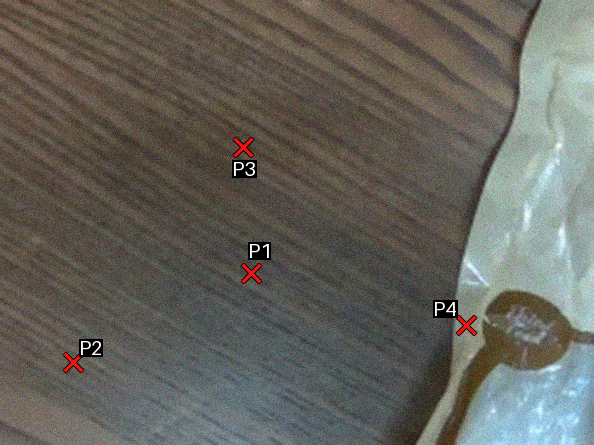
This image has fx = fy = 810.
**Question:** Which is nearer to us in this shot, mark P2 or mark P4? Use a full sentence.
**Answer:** Looking at mark P2 and mark P4, what sits nearer the lens is mark P4.

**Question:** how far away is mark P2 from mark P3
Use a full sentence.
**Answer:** The segment joining mark P3 and mark P2 has a length of 8.3 centimetres.

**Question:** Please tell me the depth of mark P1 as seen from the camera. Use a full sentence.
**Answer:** Mark P1 sits 22.9 centimetres from the camera.

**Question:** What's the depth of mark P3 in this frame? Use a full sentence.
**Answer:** From the lens, mark P3 is about 22.3 centimetres away.

